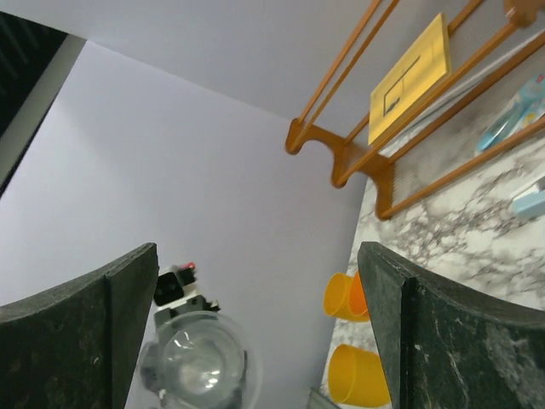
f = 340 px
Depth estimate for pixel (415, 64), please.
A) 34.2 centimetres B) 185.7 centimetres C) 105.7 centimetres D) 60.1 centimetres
D)
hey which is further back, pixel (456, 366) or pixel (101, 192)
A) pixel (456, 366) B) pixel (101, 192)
B)
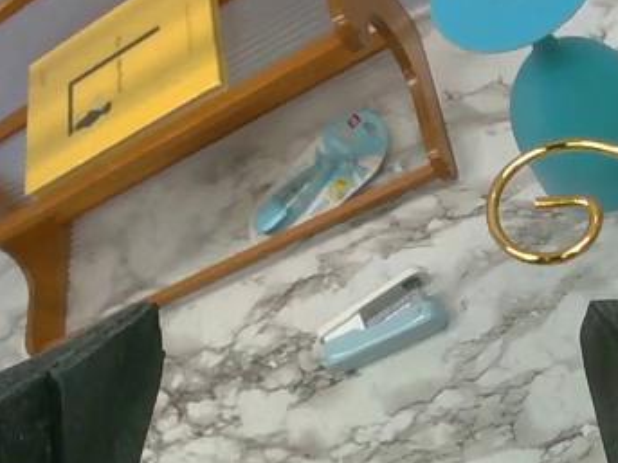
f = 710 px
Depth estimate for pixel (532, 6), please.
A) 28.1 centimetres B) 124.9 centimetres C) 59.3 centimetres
A)
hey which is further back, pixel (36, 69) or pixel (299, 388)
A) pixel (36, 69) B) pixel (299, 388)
A)
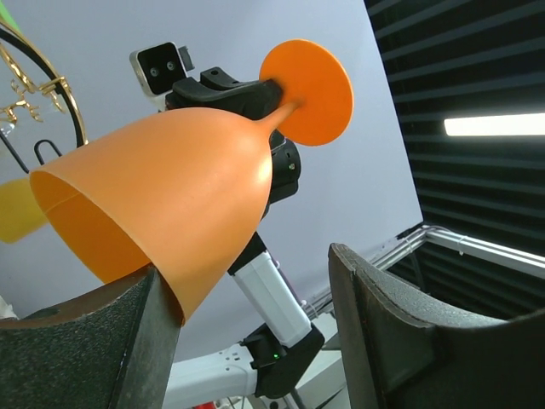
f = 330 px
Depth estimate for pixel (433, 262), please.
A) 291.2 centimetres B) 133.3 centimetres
A)
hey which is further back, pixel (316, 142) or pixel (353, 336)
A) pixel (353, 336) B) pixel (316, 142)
B)
